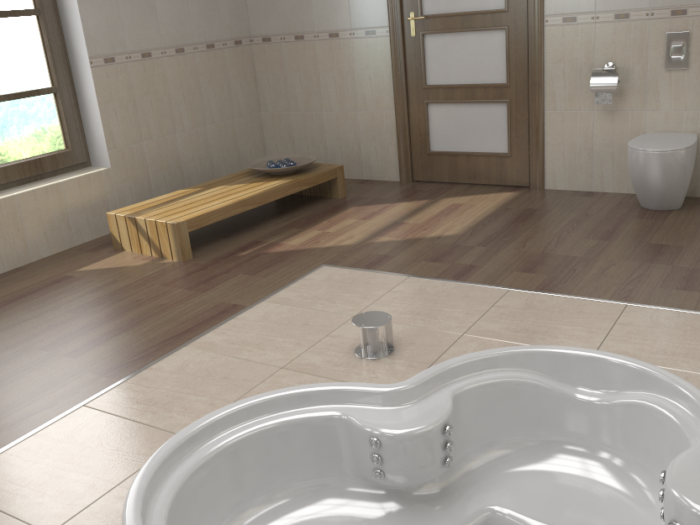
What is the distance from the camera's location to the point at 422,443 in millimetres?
2369

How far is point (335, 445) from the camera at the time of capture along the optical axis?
99.8 inches

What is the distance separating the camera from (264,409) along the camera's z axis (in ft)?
8.23

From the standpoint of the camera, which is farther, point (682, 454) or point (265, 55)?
point (265, 55)

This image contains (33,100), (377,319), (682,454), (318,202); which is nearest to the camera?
(682,454)

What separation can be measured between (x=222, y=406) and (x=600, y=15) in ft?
10.5

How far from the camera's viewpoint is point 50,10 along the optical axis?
4.43 meters

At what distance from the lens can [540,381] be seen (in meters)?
2.63

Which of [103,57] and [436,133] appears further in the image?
[436,133]

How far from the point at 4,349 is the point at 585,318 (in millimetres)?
2388

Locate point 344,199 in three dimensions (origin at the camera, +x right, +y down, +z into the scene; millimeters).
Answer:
(-39, -425, 5033)

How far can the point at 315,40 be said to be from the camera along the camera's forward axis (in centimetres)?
538

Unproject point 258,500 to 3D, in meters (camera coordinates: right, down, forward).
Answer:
(-0.31, 0.80, 2.51)

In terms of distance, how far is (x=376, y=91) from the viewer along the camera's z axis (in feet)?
17.2

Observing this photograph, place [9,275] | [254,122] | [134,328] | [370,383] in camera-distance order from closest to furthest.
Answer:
[370,383] → [134,328] → [9,275] → [254,122]

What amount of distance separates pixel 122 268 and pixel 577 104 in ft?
9.31

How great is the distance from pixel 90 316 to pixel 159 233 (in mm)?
804

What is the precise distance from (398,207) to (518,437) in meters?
2.25

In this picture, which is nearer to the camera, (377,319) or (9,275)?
(377,319)

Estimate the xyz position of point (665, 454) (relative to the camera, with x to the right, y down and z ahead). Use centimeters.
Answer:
(101, 61, 236)

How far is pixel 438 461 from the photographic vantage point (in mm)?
2426

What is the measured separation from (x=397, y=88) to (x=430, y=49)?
1.15ft

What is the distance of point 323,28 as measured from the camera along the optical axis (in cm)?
531
